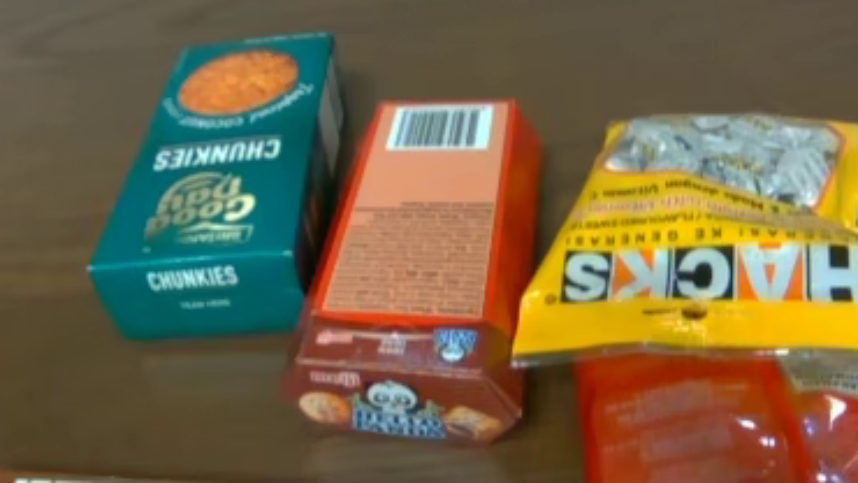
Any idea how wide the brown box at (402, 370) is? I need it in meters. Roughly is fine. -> 0.07 meters
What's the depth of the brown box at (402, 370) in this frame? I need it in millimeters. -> 232 millimeters
